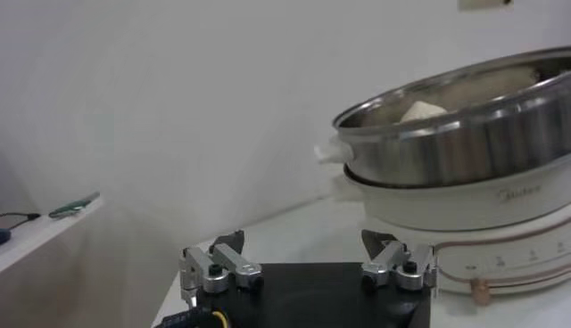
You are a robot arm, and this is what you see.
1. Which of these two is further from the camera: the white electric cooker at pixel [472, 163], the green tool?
the green tool
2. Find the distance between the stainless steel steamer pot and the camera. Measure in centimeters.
About 24.8 cm.
